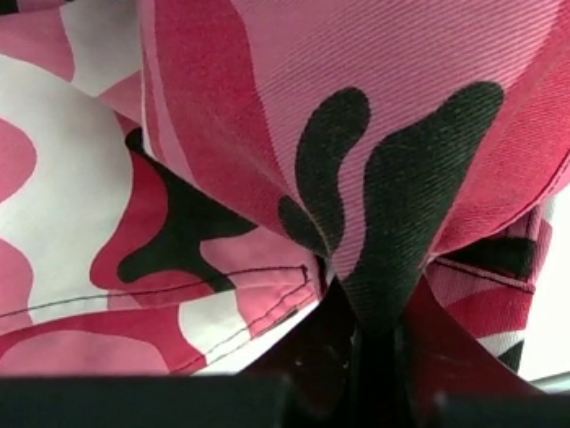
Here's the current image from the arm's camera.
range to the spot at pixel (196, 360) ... 0.288 metres.
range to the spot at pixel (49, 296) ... 0.256 metres.
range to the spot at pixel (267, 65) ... 0.097 metres.
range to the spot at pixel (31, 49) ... 0.214 metres.
